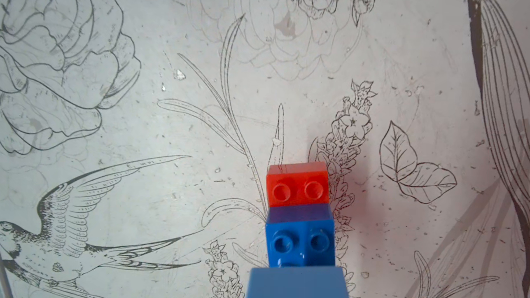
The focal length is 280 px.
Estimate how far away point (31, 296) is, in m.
0.23
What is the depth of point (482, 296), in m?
0.23
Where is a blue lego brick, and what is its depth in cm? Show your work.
Pixel: (299, 227)
Edge pixels: (266, 236), (334, 234)
Size in pixels = √((334 − 266)² + (236 − 234)²) = 68 px
Actual size ≈ 3.1 cm
Distance = focal length × actual size / size in pixels = 280 × 3.1 / 68 = 12.8 cm
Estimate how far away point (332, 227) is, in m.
0.13
